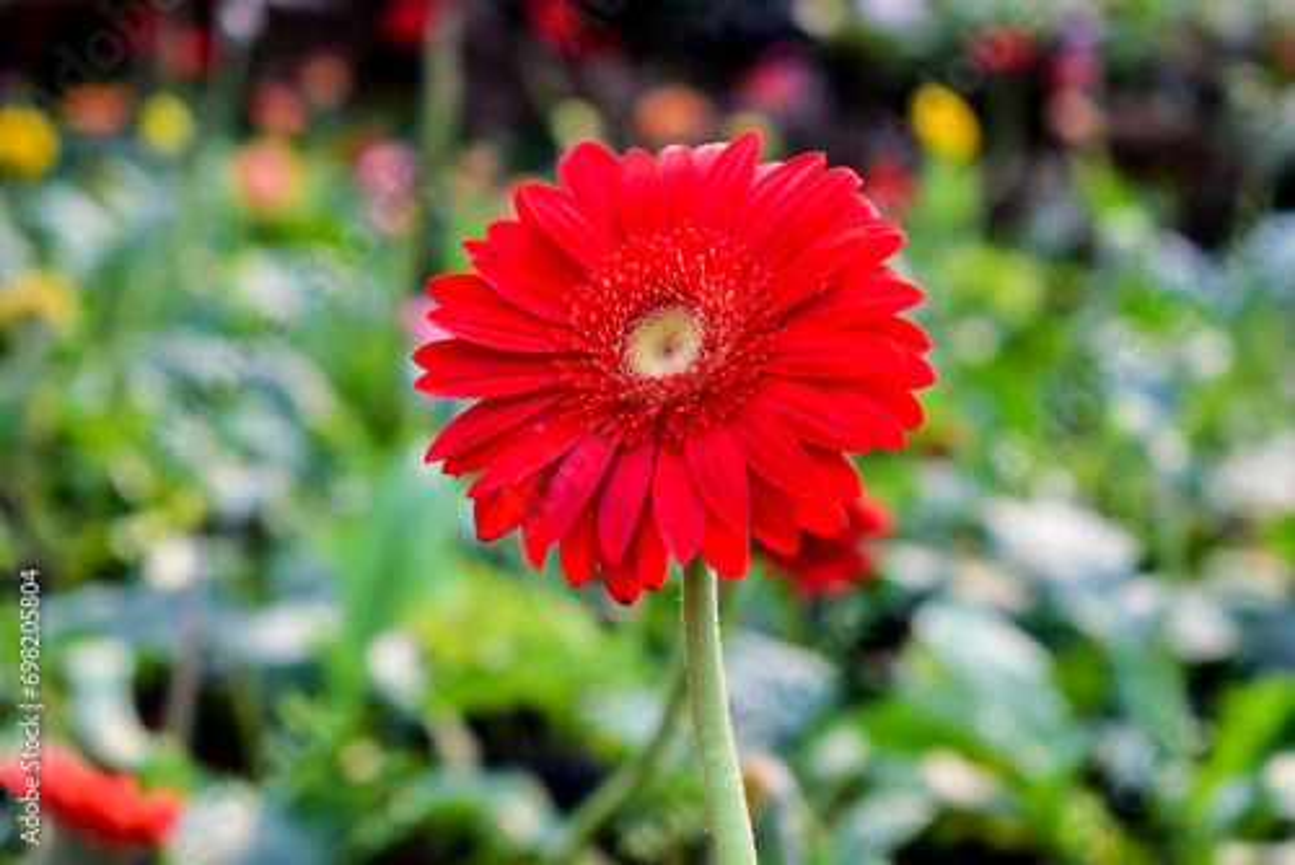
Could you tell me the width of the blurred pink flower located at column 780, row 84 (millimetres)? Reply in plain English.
80 mm
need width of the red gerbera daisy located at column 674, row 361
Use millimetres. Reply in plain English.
Somewhere near 101 mm.
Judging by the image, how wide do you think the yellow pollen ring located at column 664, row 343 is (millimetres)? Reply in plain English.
That'd be about 18 mm.
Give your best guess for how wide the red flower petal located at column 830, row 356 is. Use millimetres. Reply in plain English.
9 mm or so.
